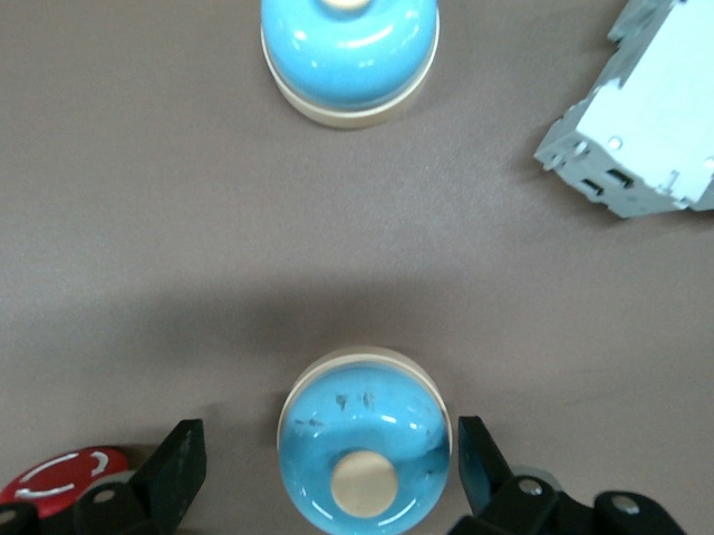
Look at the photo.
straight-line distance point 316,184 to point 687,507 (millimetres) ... 189
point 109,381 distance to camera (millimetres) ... 168
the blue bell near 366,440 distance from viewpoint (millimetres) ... 133
